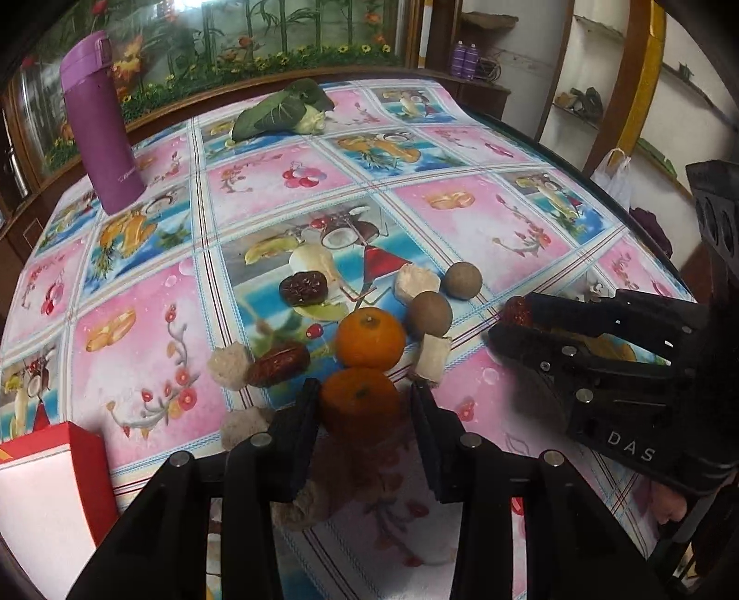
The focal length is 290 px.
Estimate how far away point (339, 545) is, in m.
0.089
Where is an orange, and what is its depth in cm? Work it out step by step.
Position in the image: (370, 338)
Edges: (336, 334), (405, 342)
Size in pixels = √((405 − 336)² + (342 − 334)²) = 69 px
Actual size ≈ 3.1 cm
Depth = focal length × actual size / size in pixels = 290 × 3.1 / 69 = 13.0 cm
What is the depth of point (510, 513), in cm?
4.7
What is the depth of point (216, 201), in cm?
21.9
